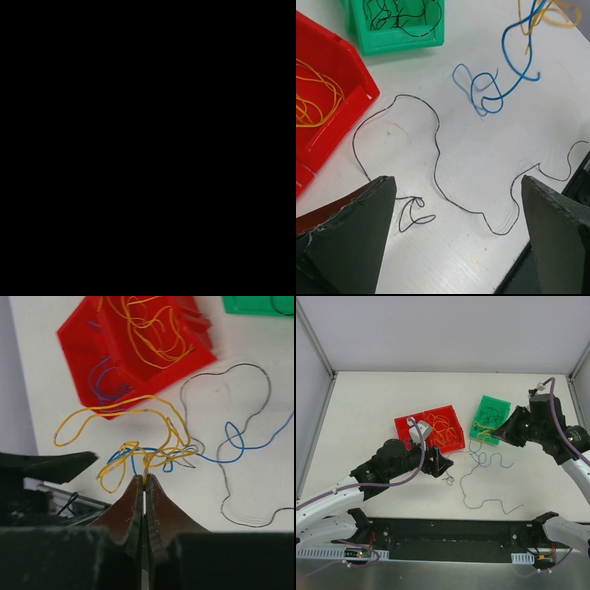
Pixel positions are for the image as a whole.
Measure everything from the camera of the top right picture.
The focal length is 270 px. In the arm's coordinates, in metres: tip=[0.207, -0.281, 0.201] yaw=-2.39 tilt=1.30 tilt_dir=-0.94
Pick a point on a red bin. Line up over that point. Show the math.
Red bin: pixel (349, 80)
Where the gripper would land: (397, 223)
Error right in the image: about -0.076 m
Error up in the image: about 0.152 m
Image right, in the arm's axes = (cos(yaw), sin(yaw)) = (cos(-2.39), sin(-2.39)) = (-0.731, -0.683)
Image up, in the arm's axes = (-sin(yaw), cos(yaw)) = (0.683, -0.731)
Move = error right * image right + error up * image up = -0.076 * (-0.731, -0.683) + 0.152 * (0.683, -0.731) = (0.159, -0.059) m
New position = tip + move = (0.207, -0.281) + (0.159, -0.059) = (0.366, -0.340) m
Length of the move = sqrt(0.159^2 + (-0.059)^2) = 0.170 m
Already lined up (within 0.02 m)? 0.170 >= 0.02, so no
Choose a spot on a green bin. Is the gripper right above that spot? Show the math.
Green bin: pixel (398, 43)
Where the gripper would land: (397, 223)
Error right in the image: about -0.027 m
Error up in the image: about 0.223 m
Image right, in the arm's axes = (cos(yaw), sin(yaw)) = (cos(-2.39), sin(-2.39)) = (-0.731, -0.683)
Image up, in the arm's axes = (-sin(yaw), cos(yaw)) = (0.683, -0.731)
Move = error right * image right + error up * image up = -0.027 * (-0.731, -0.683) + 0.223 * (0.683, -0.731) = (0.172, -0.145) m
New position = tip + move = (0.207, -0.281) + (0.172, -0.145) = (0.379, -0.426) m
Length of the move = sqrt(0.172^2 + (-0.145)^2) = 0.225 m
Lined up (within 0.02 m)? 0.225 >= 0.02, so no
